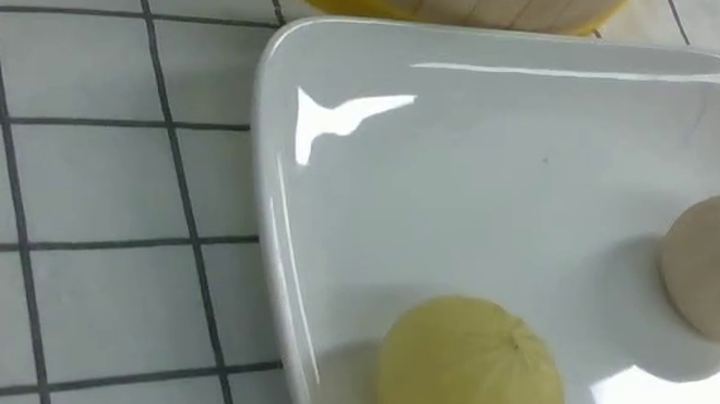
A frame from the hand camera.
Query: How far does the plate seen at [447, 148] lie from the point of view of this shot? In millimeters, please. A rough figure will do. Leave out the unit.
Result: 382
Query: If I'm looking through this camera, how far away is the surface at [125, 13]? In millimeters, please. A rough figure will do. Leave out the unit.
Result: 364
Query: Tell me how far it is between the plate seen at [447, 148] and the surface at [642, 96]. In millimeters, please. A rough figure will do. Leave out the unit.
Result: 99
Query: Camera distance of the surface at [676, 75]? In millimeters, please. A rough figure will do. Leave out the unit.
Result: 442
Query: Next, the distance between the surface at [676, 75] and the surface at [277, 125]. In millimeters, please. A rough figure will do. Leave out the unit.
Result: 181
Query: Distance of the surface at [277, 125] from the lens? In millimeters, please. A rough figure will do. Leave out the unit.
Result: 341
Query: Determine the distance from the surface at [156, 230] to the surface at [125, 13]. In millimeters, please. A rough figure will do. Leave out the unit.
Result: 79
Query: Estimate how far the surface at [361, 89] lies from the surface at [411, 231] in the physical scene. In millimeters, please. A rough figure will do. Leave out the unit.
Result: 50
